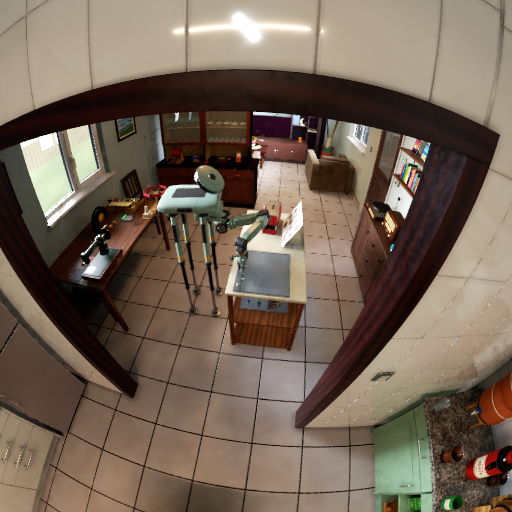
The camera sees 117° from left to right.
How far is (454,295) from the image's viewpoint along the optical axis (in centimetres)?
56.9

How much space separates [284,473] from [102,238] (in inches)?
98.84

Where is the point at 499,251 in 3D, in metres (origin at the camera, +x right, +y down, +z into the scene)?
(0.657, -0.012, 0.447)

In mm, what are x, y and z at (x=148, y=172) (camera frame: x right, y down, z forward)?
(-1859, -1444, 3892)

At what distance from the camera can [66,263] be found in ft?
6.596

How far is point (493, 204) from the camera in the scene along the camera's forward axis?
0.376 m

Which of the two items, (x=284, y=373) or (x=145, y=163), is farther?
(x=145, y=163)

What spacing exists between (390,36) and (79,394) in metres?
2.834

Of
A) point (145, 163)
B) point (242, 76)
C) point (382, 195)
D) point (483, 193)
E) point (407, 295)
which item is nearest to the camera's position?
point (242, 76)

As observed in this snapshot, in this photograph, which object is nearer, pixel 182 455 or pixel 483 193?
pixel 483 193

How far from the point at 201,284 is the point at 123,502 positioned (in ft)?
8.111

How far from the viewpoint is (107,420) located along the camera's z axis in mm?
1598

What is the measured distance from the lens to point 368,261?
2677 millimetres

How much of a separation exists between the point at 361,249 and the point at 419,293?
259.4 cm

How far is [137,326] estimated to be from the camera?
2404mm

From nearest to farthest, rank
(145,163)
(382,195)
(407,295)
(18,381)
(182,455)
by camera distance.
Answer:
(407,295), (18,381), (182,455), (382,195), (145,163)

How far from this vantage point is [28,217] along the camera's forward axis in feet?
5.344

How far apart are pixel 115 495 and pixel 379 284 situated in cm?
238.1

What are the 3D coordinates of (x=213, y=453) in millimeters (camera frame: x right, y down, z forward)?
(-335, 1558, 1526)

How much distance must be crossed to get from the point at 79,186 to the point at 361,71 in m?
3.109

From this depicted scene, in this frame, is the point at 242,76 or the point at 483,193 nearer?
the point at 242,76

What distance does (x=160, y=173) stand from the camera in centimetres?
396.6

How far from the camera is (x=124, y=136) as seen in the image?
9.711 feet
